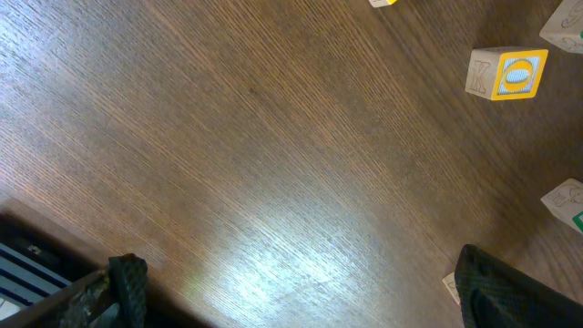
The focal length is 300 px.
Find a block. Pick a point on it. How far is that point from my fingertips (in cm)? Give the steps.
Where the fingertips would meet: pixel (289, 269), depth: about 9.5 cm
Block: pixel (505, 69), depth: about 18.7 cm
Ahead = object depth - fingertip depth = 18.7 - 9.5 = 9.2 cm
Right of the fingertips: about 13.7 cm
Down from the fingertips: about -9.4 cm
Straight-line distance = sqrt(ahead^2 + right^2 + down^2) = sqrt(9.2^2 + 13.7^2 + (-9.4)^2) = 19.0 cm
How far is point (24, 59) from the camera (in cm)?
20.0
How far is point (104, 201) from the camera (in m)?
0.250
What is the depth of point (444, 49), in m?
0.209
